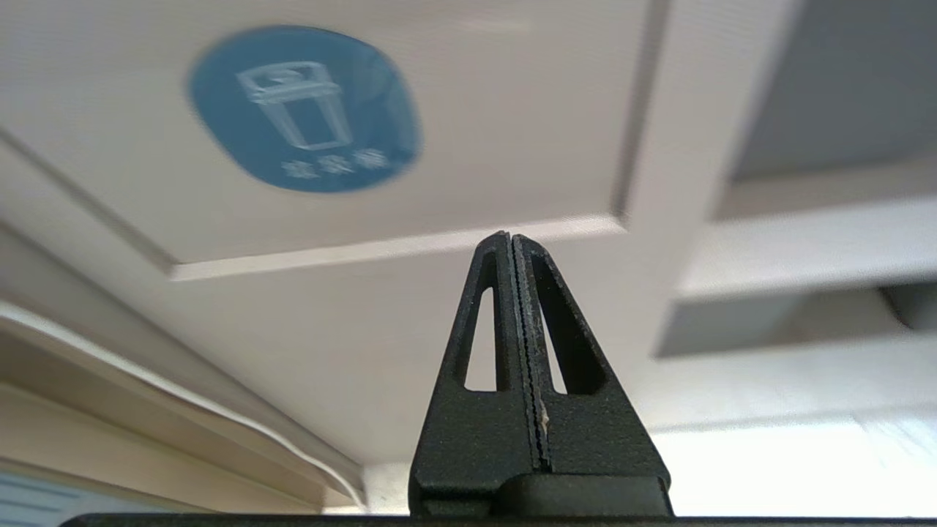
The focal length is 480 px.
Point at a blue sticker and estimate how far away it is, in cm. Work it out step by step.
Location: (304, 110)
Opposite edges: (195, 109), (414, 109)
Size in pixels = 414 - 195 = 219 px
Actual size ≈ 9.7 cm
Depth = focal length × actual size / size in pixels = 480 × 9.7 / 219 = 21.3 cm
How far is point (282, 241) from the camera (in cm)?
29.5
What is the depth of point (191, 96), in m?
0.203
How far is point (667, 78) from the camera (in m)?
0.207
